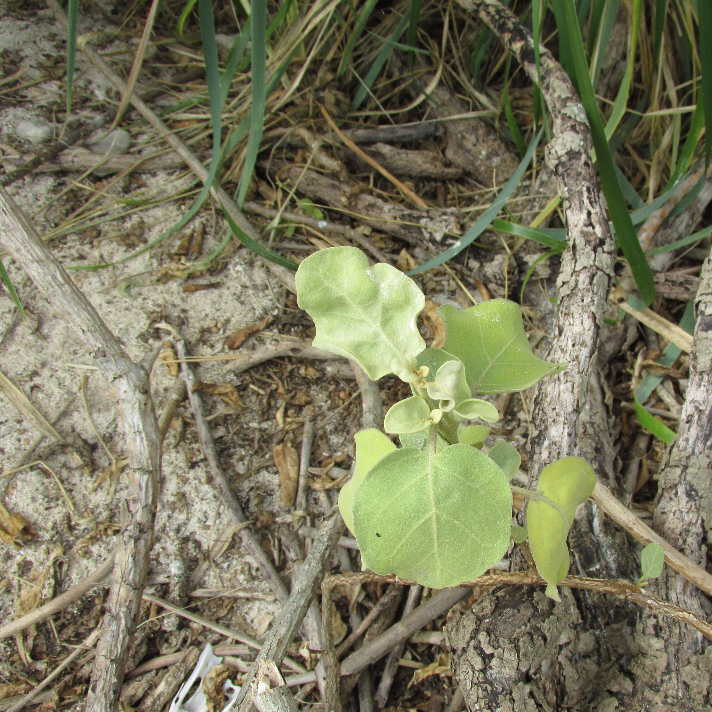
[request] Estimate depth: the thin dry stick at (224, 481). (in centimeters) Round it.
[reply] Looks like 29 centimeters.
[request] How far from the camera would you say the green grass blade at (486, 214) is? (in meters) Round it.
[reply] It's roughly 0.31 meters from the lens.
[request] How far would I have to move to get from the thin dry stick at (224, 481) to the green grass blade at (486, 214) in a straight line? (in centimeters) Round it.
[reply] Close to 18 centimeters.
